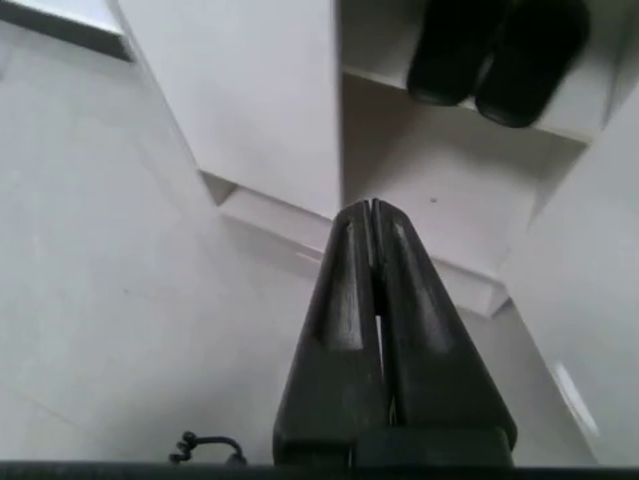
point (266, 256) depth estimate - 891 mm
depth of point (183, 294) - 877 mm
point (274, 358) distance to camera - 806 mm
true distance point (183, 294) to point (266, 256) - 181 mm
